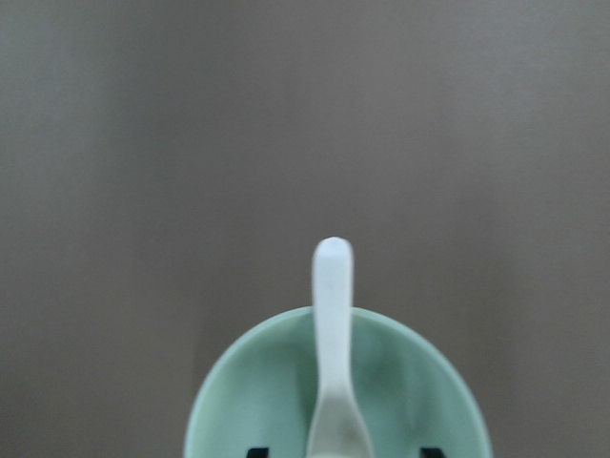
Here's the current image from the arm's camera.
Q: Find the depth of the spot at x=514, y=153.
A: Maybe 25.3 centimetres.
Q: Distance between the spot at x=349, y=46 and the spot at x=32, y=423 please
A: Close to 31.8 centimetres.
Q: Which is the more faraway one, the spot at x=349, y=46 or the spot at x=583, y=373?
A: the spot at x=349, y=46
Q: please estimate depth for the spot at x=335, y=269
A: It's 25.7 centimetres away.
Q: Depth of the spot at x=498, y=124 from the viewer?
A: Looks like 25.8 centimetres.
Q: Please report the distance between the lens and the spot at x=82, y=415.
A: 27.6 centimetres or so.
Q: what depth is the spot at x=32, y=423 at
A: The depth is 28.2 centimetres.
